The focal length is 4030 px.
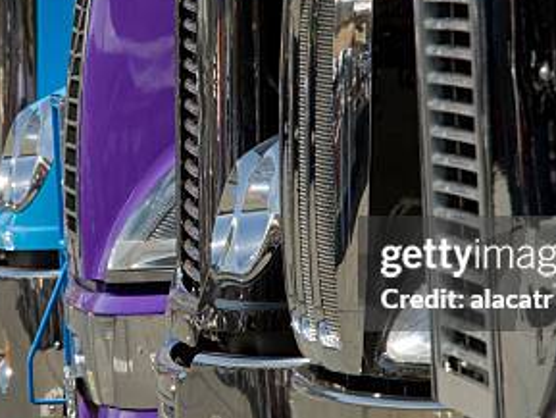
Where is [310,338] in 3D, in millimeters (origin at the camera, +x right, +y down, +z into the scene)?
(61, 239, 7457)

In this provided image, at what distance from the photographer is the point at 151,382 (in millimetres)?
9485

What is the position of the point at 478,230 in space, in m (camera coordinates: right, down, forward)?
(0.32, 0.03, 6.46)

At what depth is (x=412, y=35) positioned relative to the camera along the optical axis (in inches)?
283

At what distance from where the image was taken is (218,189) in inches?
332

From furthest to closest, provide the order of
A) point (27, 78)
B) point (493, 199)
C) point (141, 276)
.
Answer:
point (27, 78), point (141, 276), point (493, 199)

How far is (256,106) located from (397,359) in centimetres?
139

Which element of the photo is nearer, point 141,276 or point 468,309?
point 468,309

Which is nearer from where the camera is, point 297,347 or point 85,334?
point 297,347

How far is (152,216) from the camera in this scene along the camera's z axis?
31.9 ft

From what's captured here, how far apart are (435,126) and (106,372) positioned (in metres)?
3.06

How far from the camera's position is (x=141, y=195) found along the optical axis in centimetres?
976

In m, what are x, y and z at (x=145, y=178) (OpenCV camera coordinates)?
(-0.32, -0.07, 9.76)

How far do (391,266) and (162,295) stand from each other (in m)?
2.42

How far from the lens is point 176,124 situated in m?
8.99

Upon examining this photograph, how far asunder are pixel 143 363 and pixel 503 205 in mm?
3227

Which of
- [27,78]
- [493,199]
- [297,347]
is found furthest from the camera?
[27,78]

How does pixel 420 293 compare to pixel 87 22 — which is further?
pixel 87 22

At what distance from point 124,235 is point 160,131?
270mm

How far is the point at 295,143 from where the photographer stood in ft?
24.7

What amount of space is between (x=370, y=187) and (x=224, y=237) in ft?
3.49

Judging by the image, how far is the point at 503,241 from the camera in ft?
21.0

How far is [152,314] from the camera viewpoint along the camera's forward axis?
956 centimetres
